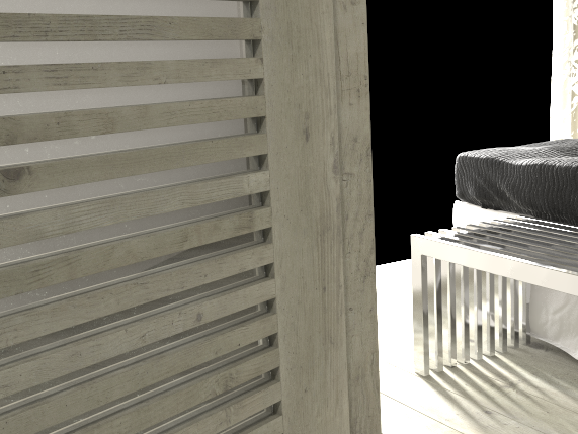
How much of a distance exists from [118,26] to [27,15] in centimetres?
15

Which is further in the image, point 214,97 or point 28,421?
point 214,97

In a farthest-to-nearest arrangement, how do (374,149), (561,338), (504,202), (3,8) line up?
1. (374,149)
2. (504,202)
3. (561,338)
4. (3,8)

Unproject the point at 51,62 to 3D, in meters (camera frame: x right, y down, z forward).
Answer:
(-0.32, -0.21, 1.25)

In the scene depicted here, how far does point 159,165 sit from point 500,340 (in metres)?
2.55

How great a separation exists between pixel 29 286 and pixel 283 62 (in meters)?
0.61

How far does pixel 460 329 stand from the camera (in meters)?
3.52

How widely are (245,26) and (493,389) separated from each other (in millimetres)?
2155

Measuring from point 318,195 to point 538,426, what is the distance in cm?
162

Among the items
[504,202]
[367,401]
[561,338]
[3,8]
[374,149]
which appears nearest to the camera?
[3,8]

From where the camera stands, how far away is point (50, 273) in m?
1.26

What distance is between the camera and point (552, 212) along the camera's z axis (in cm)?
355

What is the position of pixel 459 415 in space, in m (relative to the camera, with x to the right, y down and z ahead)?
(0.59, 0.69, 3.04)

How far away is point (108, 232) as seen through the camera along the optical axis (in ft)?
4.43

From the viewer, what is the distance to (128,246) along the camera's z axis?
1.35 meters

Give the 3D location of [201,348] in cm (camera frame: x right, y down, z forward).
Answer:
(-14, 22, 149)

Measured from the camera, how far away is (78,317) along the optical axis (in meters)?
1.30

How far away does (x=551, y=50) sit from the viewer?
5724mm

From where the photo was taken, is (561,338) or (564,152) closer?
(561,338)

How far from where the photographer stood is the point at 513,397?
3160mm

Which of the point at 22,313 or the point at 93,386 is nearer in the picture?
the point at 22,313

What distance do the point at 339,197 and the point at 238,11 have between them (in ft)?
1.39

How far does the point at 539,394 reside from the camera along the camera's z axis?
125 inches
